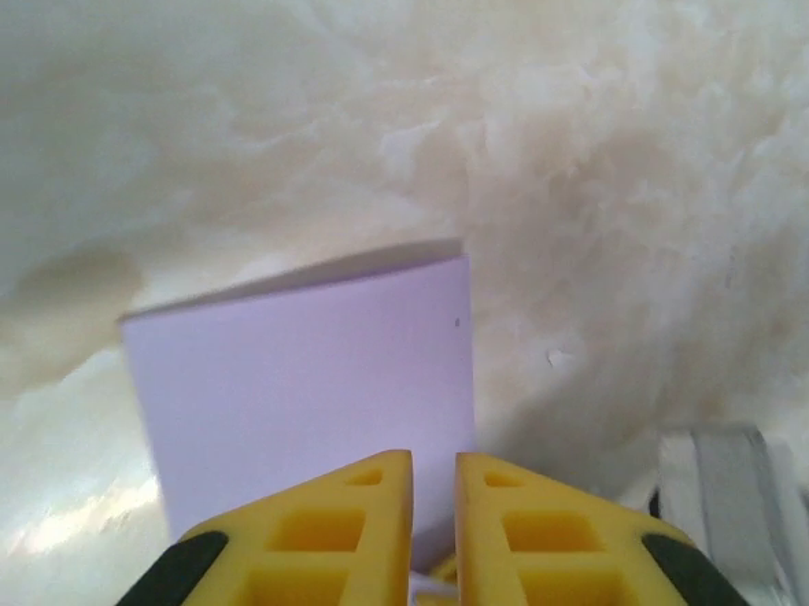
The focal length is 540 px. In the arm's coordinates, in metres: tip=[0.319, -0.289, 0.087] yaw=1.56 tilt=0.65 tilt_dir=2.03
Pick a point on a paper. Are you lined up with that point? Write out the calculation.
Paper: at (272, 390)
Going straight down, the gripper lands at: (293, 365)
Gap right in the picture ≈ -0.006 m
Gap up in the picture ≈ -0.007 m
Picture right, in the arm's axes = (cos(yaw), sin(yaw)) = (cos(1.56), sin(1.56)) = (0.011, 1.000)
Picture up, in the arm's axes = (-sin(yaw), cos(yaw)) = (-1.000, 0.011)
Move = gap right · picture right + gap up · picture up = -0.006 · (0.011, 1.000) + (-0.007) · (-1.000, 0.011) = (0.007, -0.006) m
Target = tip + move = (0.319, -0.289) + (0.007, -0.006) = (0.326, -0.295) m
Distance to move = √(0.007² + (-0.006)²) = 0.009 m
Lined up (within 0.02 m)? 0.009 < 0.02, so yes
